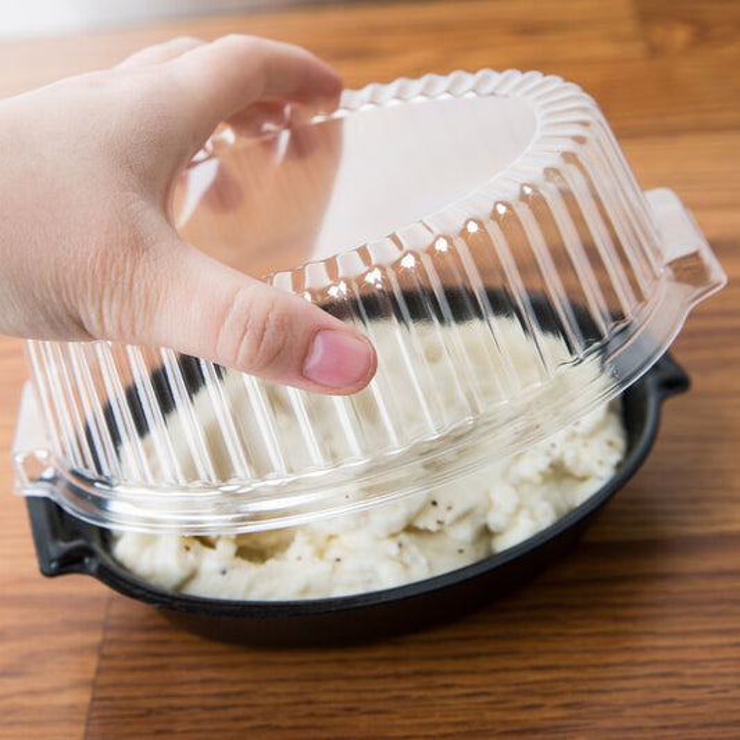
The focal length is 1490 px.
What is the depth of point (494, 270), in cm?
36.5
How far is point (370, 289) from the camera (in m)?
0.36
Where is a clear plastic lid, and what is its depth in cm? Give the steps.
Position in the image: (408, 265)
Opposite edges: (20, 488), (669, 193)
Span in pixels = √((669 − 20)² + (488 − 193)²) = 713 px
Physical span ≈ 17.9 cm
Distance from the camera = focal length × physical span ÷ span in pixels = 1490 × 17.9 ÷ 713 = 37.4 cm
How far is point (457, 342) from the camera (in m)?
0.36
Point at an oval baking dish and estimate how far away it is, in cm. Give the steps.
Position in the image: (376, 606)
Opposite edges: (43, 572), (649, 450)
Span in pixels = √((649 − 43)² + (572 − 450)²) = 618 px
Physical span ≈ 15.5 cm
Distance from the camera = focal length × physical span ÷ span in pixels = 1490 × 15.5 ÷ 618 = 37.4 cm
